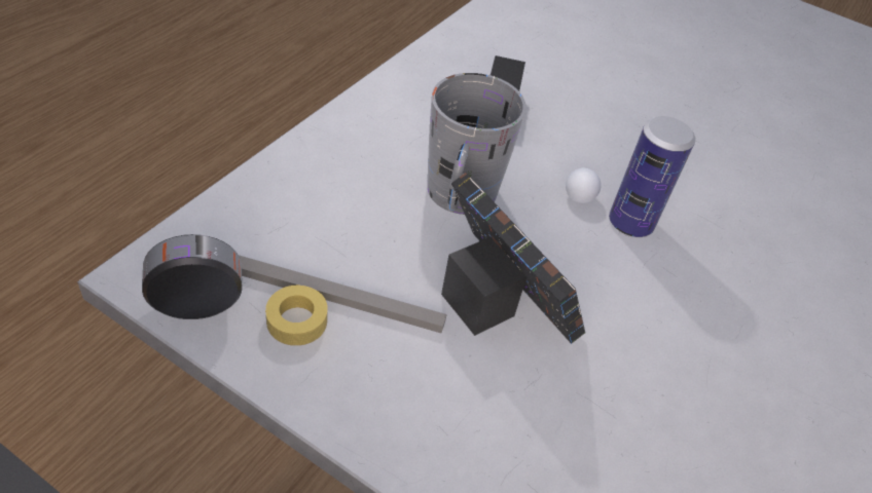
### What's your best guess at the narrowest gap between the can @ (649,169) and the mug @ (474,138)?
119 mm

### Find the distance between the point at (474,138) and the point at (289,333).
260 mm

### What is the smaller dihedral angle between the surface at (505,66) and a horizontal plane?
0 deg

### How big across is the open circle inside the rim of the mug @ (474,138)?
91 mm

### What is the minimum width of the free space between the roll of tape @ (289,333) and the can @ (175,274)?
25 mm

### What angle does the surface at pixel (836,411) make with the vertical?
90 deg

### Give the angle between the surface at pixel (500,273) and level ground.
0 deg

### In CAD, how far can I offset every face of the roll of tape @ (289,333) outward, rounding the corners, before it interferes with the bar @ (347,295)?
5 mm

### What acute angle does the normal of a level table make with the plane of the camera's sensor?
47 deg

